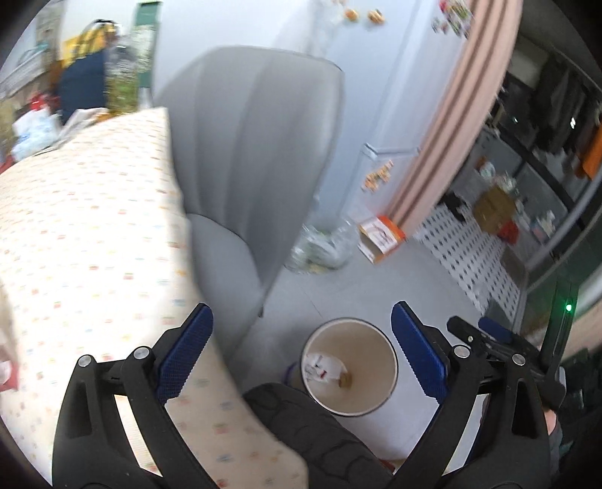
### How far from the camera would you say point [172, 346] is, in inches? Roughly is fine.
3 in.

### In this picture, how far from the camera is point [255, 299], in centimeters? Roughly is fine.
49 cm.

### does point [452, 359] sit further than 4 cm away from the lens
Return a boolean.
True

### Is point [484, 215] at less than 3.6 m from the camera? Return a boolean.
True

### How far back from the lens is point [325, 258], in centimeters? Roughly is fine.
101 cm.

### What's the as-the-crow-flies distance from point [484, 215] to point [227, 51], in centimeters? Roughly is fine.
261 cm.

